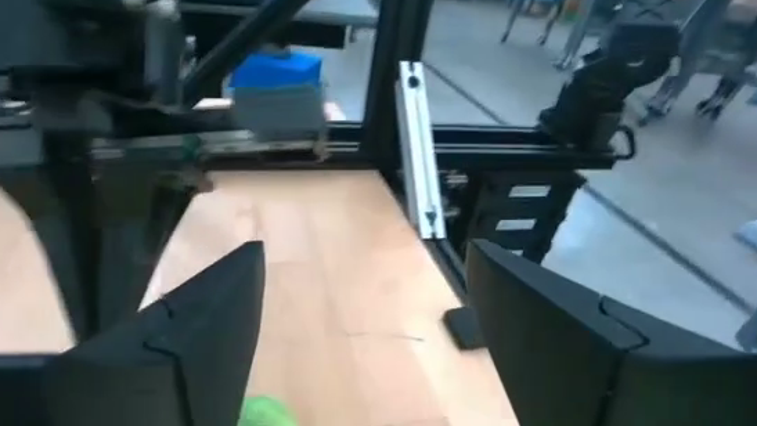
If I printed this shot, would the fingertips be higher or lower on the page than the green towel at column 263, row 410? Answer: higher
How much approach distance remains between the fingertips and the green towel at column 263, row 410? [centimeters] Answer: 5.9 centimeters
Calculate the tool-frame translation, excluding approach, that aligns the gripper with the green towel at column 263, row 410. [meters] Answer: left 0.039 meters and down 0.109 meters
